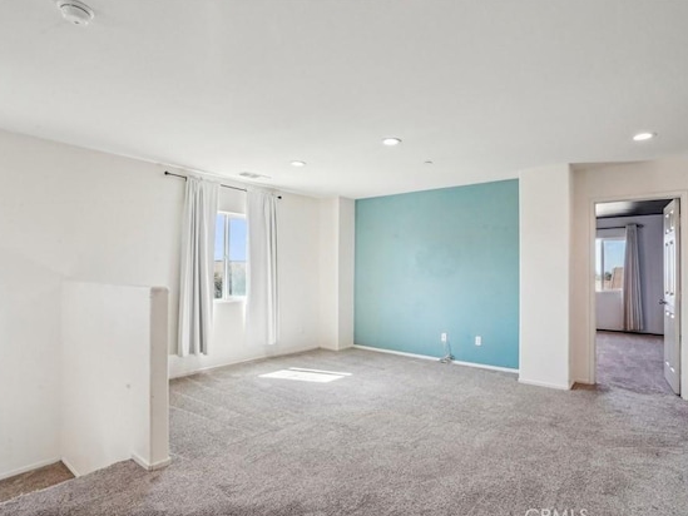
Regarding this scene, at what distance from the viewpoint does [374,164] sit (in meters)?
4.54

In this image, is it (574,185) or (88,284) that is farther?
(574,185)

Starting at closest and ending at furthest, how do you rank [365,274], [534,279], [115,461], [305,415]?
[115,461], [305,415], [534,279], [365,274]

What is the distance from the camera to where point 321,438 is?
10.3ft

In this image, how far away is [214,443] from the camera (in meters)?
3.07

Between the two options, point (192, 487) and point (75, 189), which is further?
point (75, 189)

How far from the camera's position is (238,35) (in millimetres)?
2060

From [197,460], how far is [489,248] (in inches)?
162

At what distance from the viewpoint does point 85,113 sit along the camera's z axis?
317 centimetres

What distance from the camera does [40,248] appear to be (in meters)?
3.79

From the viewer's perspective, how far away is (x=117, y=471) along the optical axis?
264 centimetres

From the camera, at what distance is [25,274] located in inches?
145

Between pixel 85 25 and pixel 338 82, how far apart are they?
1287 mm

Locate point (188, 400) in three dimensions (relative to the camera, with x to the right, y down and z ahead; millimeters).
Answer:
(-1490, 1370, 4083)

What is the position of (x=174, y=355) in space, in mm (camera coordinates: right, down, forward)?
(-1948, 1124, 4910)

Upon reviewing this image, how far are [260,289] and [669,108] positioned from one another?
4.68 meters

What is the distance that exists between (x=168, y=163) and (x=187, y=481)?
334 centimetres

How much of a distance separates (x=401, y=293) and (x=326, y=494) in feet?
13.4

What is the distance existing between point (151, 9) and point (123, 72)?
0.74 m

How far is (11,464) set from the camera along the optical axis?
361 centimetres

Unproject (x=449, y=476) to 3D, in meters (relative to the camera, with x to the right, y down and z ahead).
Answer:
(0.64, 1.33, 2.54)

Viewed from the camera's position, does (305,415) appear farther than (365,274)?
No

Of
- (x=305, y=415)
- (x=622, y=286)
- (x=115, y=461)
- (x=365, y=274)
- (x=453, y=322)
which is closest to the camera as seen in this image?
(x=115, y=461)
